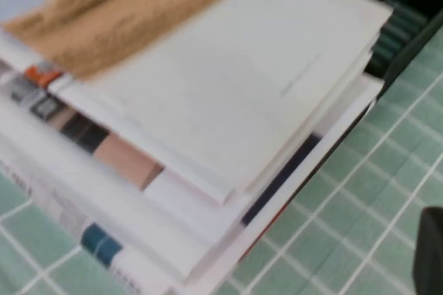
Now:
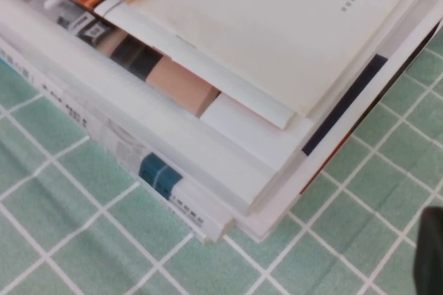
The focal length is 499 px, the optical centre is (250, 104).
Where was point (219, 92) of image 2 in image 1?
[163, 169]
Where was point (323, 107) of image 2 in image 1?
[258, 180]
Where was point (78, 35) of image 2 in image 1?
[30, 110]
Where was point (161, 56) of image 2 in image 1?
[108, 133]
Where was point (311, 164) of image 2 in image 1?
[249, 234]
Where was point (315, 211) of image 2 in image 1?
[255, 278]
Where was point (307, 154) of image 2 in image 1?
[246, 224]
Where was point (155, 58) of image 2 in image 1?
[102, 134]
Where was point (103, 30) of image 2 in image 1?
[54, 106]
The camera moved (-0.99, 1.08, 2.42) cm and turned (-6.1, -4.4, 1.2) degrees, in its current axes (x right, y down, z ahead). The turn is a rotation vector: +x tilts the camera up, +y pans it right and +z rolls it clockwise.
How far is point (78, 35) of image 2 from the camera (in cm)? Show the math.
Match in image 1: (30, 110)
Lens distortion: small
Without the rotation = (30, 110) rotated by (6.1, 4.4, -1.2) degrees = (73, 61)
Shift in y = 61 − 35 = 26 px
Pixels from centre = 61 − 104 = -43 px
Depth = (focal length × move down − pixels from centre × move ahead) / shift = (499 × 1.08 − (-43) × 2.42) / 26 = (538.92 − (-104.06)) / 26 = 642.98 / 26 = 24.7 cm
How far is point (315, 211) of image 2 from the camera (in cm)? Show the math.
Match in image 1: (255, 278)
Lens distortion: small
Without the rotation = (255, 278) rotated by (6.1, 4.4, -1.2) degrees = (296, 220)
Shift in x = 296 − 315 = -19 px
Pixels from centre = 296 − 250 = 46 px
Depth = (focal length × move right − pixels from centre × move ahead) / shift = (499 × (-0.99) − 46 × 2.42) / (-19) = (-494.01 − 111.32) / (-19) = -605.33 / (-19) = 31.9 cm
